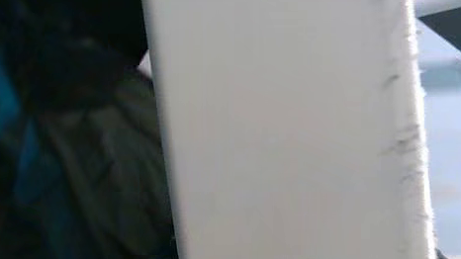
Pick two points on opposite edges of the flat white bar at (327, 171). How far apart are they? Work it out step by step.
Actual span ≈ 3.9 cm
Opposite edges: (172, 186), (427, 162)
Span in the image = √((427 − 172)² + (186 − 162)²) = 256 px
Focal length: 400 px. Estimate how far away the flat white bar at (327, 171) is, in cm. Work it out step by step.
Depth = focal length × actual span ÷ span in the image = 400 × 3.9 ÷ 256 = 6.1 cm
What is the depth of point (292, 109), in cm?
6.2
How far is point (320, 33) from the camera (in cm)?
6.0
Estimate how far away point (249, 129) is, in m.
0.061
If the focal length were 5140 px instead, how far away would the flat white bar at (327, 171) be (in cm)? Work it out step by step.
Depth = focal length × actual span ÷ span in the image = 5140 × 3.9 ÷ 256 = 78.3 cm
